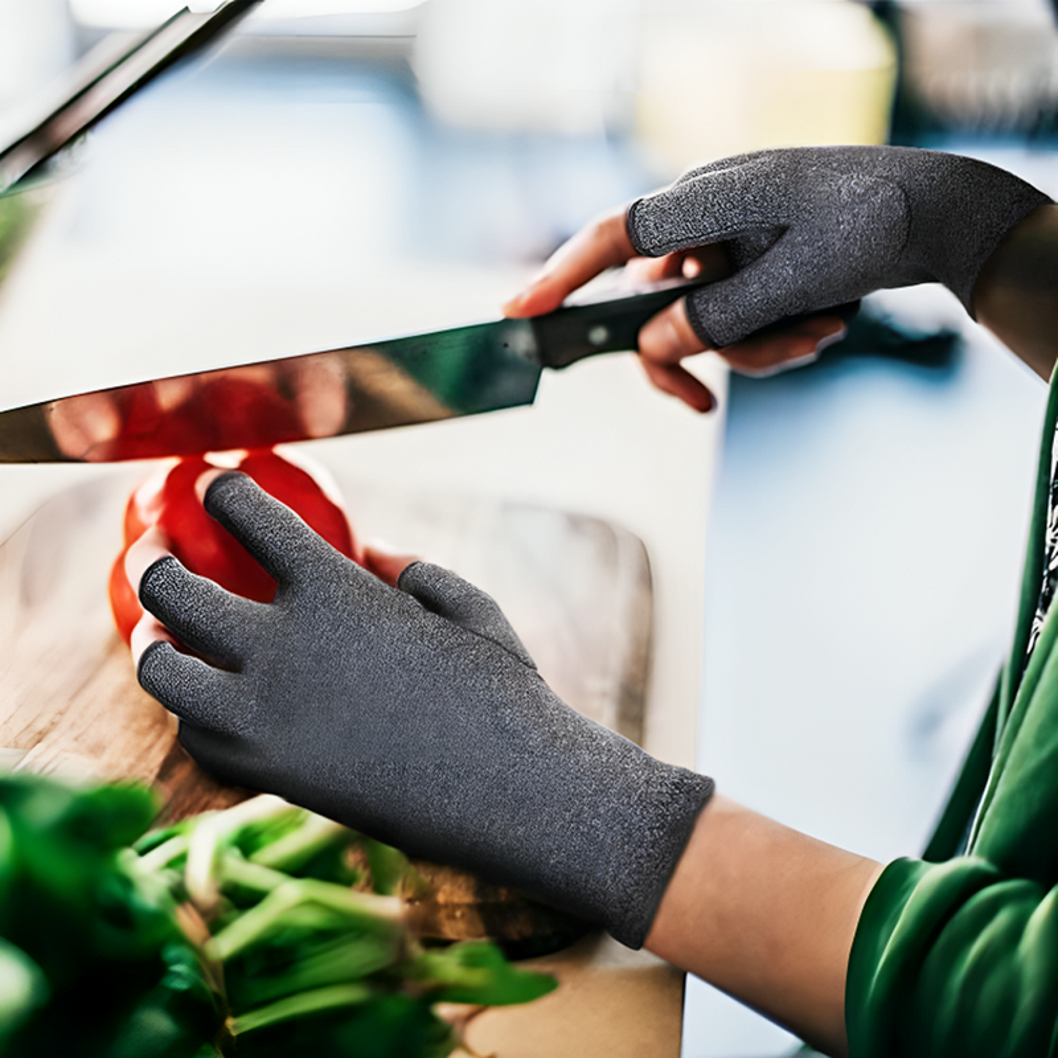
- I need the width of the gray compression glove near x=413, y=720.
- The physical width of the gray compression glove near x=413, y=720 comes out to 79 mm.
- Which would the camera see as farther away: the black knife handle or the gray compression glove near x=413, y=720?
- When the black knife handle and the gray compression glove near x=413, y=720 are compared by camera distance, the farther is the black knife handle.
- larger object among the black knife handle and the gray compression glove near x=413, y=720?
- The larger object between the black knife handle and the gray compression glove near x=413, y=720 turns out to be the gray compression glove.
